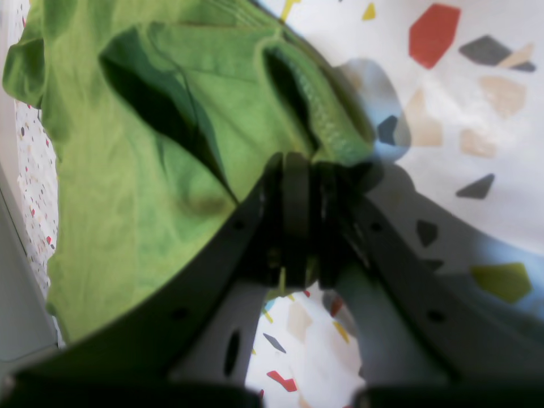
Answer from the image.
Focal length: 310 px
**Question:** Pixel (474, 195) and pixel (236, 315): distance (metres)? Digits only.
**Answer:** 0.065

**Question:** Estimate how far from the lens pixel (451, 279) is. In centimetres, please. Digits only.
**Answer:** 8.2

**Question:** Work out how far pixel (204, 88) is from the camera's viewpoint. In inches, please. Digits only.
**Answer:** 5.3

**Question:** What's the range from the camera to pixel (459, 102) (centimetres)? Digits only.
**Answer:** 7.1

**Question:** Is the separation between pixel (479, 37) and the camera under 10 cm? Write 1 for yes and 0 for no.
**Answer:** 1

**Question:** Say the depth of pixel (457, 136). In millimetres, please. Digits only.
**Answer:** 73

